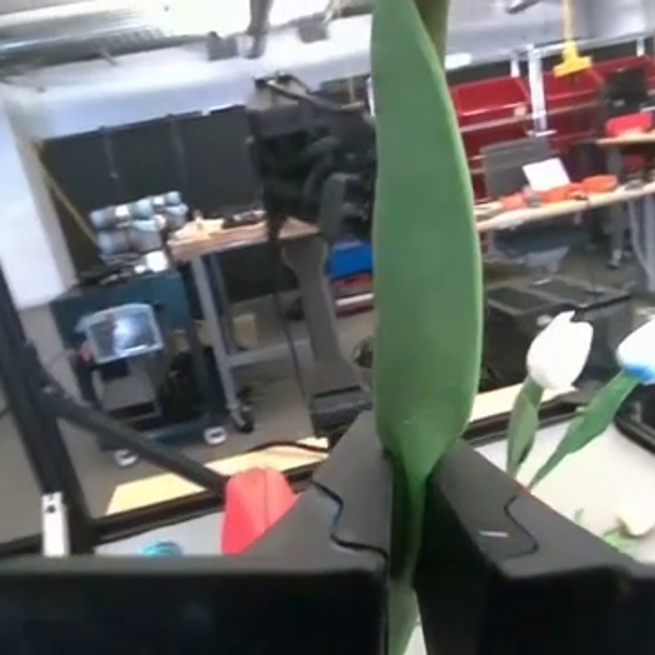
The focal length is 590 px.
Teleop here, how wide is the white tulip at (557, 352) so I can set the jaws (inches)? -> Looks like 1.3 in.
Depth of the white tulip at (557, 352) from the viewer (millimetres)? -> It's 344 mm away.
